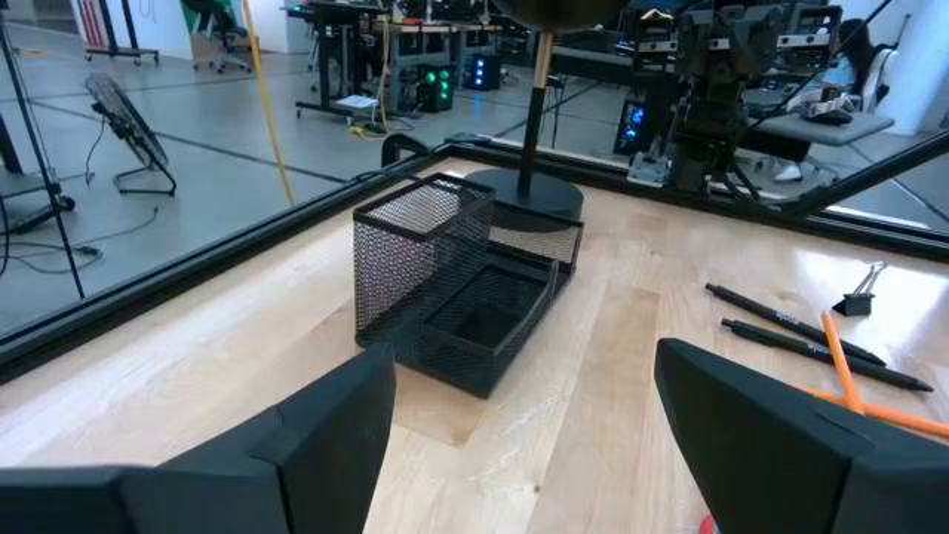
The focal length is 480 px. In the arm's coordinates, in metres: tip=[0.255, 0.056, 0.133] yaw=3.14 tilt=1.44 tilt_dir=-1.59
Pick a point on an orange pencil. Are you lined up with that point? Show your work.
Orange pencil: pixel (841, 365)
Going straight down, the gripper lands: below the image
Error right in the image: about 0.279 m
Error up in the image: about 0.196 m
Image right, in the arm's axes = (cos(yaw), sin(yaw)) = (cos(3.14), sin(3.14)) = (-1.000, 0.002)
Image up, in the arm's axes = (-sin(yaw), cos(yaw)) = (-0.002, -1.000)
Move = error right * image right + error up * image up = 0.279 * (-1.000, 0.002) + 0.196 * (-0.002, -1.000) = (-0.279, -0.195) m
New position = tip + move = (0.255, 0.056) + (-0.279, -0.195) = (-0.024, -0.139) m
Distance to move = sqrt((-0.279)^2 + (-0.195)^2) = 0.340 m
Lined up (within 0.02 m)? 0.340 >= 0.02, so no
